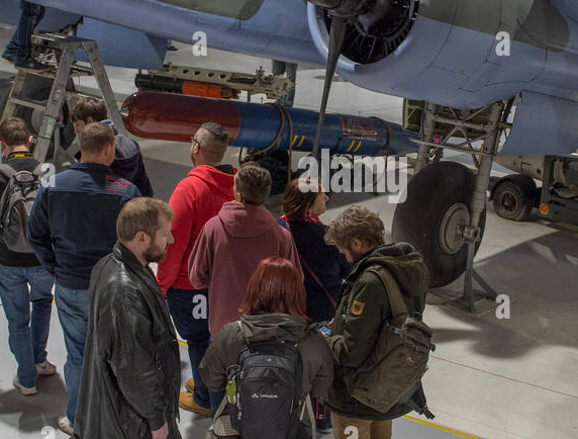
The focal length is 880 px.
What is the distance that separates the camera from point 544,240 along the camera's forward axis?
409 inches

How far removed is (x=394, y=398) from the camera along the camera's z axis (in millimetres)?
4236

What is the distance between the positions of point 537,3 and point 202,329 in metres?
4.18

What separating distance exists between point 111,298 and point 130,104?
5854 millimetres

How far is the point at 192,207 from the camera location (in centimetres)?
584

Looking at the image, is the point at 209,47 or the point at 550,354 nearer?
the point at 550,354

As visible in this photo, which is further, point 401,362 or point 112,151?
point 112,151

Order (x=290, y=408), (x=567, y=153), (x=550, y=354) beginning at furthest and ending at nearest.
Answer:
(x=567, y=153)
(x=550, y=354)
(x=290, y=408)

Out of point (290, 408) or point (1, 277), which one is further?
point (1, 277)

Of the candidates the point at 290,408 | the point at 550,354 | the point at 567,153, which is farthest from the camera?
the point at 567,153

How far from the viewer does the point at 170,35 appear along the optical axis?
9.81 m

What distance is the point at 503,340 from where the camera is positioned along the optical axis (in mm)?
7536

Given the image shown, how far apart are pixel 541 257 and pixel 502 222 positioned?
1.39 m

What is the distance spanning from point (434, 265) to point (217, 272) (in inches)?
140

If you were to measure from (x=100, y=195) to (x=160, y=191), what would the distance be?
614 centimetres

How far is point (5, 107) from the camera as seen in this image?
32.8ft

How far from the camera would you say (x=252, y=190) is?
16.6 ft

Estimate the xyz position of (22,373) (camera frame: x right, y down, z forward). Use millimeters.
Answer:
(-1858, 1083, 6332)

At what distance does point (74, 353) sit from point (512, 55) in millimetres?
4384

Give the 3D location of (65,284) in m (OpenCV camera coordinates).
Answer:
(-1.32, 0.39, 5.32)

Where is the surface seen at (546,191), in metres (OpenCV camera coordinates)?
(3.20, -0.34, 10.76)

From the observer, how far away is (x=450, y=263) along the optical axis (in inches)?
330

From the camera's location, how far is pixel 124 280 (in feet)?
13.2
